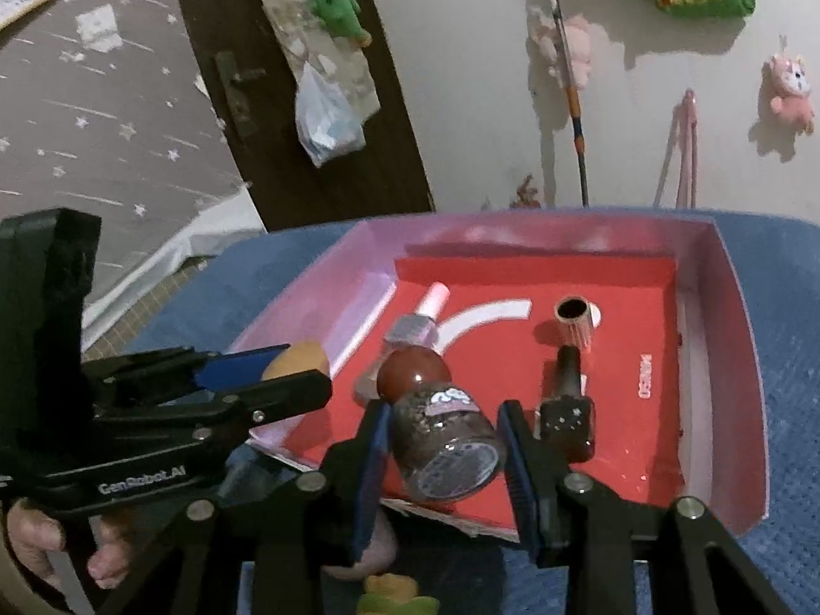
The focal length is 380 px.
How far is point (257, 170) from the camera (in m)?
0.873
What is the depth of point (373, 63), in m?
1.175
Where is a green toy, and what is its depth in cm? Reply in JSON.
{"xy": [332, 3], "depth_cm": 83.1}
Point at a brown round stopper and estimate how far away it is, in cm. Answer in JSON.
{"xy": [412, 366], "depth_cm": 13.0}
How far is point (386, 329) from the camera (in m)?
0.334
